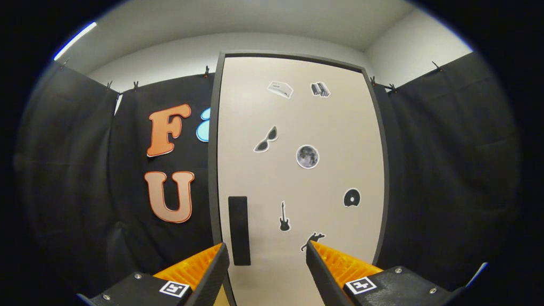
the tall shoe cabinet @ (x=300, y=187) z-depth - 0.298 m.
deeper of the dark vertical handle @ (x=239, y=230) and the spot at (x=333, y=162) - The spot at (x=333, y=162).
lens-to-spot at (x=380, y=68) distance - 1.417 m.
the spot at (x=172, y=180) farther than the spot at (x=335, y=226) by - 0.497 m.
